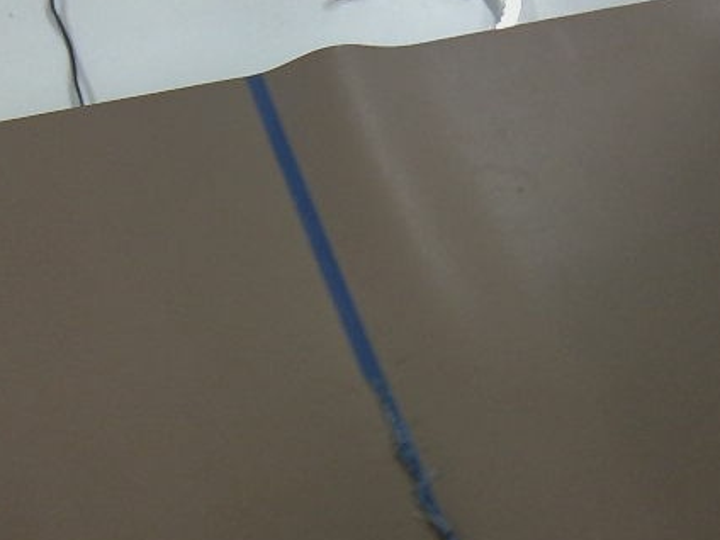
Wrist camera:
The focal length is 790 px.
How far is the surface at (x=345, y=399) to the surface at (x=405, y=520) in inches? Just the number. 2.5
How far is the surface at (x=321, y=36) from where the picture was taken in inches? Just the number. 24.4
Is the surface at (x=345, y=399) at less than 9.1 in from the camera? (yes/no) No.
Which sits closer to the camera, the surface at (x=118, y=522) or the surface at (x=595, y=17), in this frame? surface at (x=118, y=522)
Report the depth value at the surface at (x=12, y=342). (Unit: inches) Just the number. 14.7
